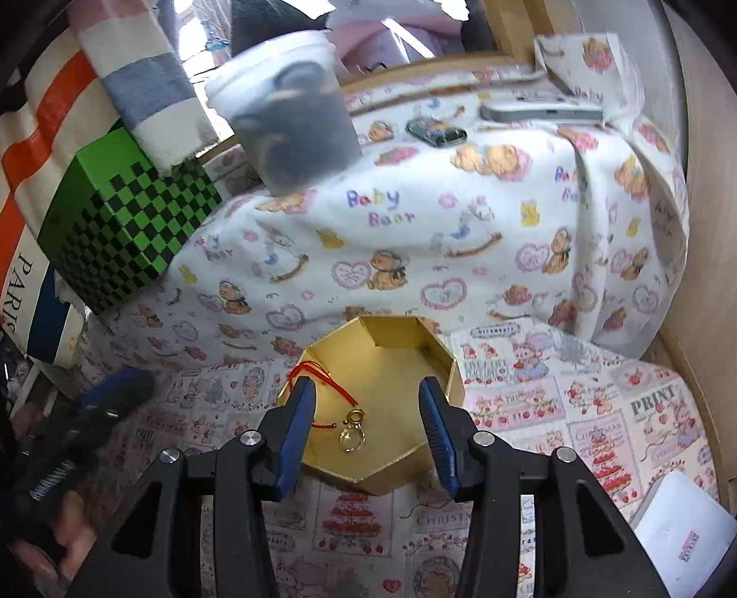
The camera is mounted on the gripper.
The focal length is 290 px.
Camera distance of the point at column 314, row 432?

around 19.9 cm

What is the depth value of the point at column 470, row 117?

around 19.6 cm

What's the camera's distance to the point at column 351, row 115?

around 22.2 cm

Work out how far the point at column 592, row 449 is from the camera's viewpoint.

around 12.5 cm

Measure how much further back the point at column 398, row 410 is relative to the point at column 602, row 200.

around 6.3 cm

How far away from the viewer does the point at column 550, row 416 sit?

around 15.1 cm

